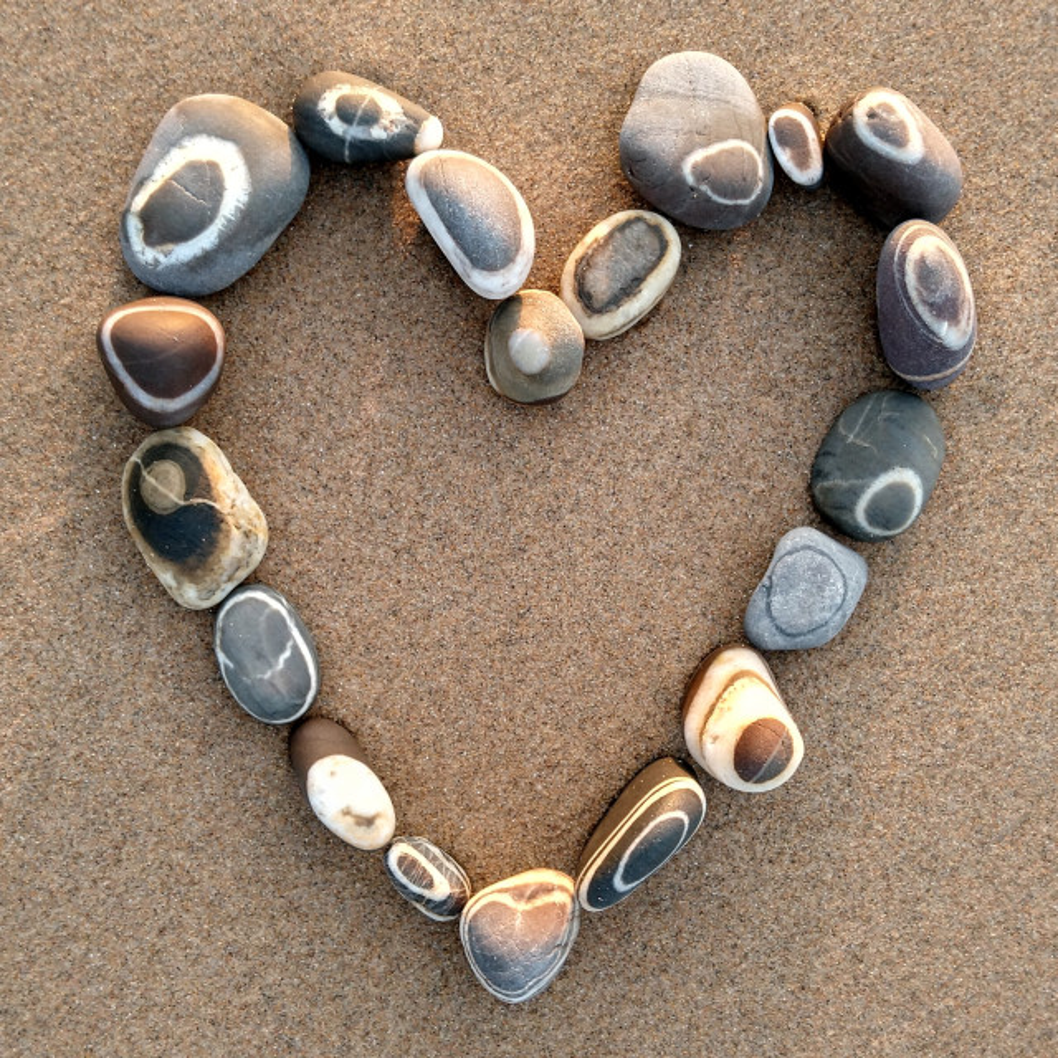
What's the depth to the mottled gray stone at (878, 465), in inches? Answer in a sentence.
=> That's 15.0 inches.
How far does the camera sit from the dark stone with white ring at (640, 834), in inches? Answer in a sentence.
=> It's 14.8 inches away.
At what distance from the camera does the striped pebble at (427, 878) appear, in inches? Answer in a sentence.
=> That's 14.7 inches.
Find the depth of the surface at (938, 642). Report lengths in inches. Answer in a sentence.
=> I'd estimate 15.6 inches.
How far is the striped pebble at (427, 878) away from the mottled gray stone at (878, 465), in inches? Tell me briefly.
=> Estimated: 6.9 inches.
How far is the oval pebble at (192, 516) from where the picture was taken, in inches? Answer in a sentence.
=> It's about 14.4 inches away.
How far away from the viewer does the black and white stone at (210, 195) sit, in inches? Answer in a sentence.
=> The depth is 14.3 inches.
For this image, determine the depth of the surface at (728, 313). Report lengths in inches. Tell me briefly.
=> Maybe 15.4 inches.
